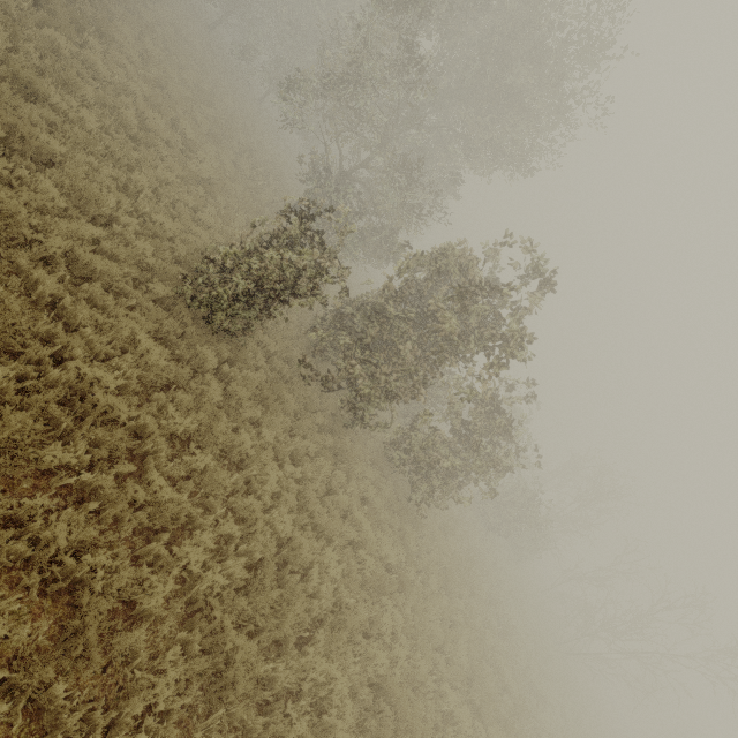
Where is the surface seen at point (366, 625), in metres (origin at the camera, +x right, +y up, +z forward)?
(-0.06, -5.76, 8.29)

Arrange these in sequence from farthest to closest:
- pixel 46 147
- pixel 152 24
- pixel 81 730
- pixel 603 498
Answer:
1. pixel 603 498
2. pixel 152 24
3. pixel 46 147
4. pixel 81 730

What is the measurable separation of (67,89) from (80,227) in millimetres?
5046

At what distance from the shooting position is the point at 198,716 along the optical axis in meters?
4.66

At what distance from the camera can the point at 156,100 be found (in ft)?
42.0

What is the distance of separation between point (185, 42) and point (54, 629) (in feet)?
93.5

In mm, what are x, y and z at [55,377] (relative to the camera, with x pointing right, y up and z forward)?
(-4216, -116, 4969)

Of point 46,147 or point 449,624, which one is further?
point 449,624

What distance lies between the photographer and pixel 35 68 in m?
8.44

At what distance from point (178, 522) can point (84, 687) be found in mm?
1953

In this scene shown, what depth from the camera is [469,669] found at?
11.7 metres

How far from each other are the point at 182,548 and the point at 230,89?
30616mm

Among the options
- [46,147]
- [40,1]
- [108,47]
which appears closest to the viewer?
[46,147]

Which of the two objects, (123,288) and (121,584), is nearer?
(121,584)

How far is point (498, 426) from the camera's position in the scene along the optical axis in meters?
12.1

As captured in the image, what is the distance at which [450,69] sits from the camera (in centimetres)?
1870

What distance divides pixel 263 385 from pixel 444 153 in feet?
63.2

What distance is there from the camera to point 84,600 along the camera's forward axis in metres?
3.73

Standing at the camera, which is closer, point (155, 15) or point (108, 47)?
point (108, 47)

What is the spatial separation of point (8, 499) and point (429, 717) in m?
9.57

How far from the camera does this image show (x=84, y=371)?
16.7 ft

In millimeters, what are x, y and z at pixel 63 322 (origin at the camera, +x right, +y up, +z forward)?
(-4817, 738, 5828)
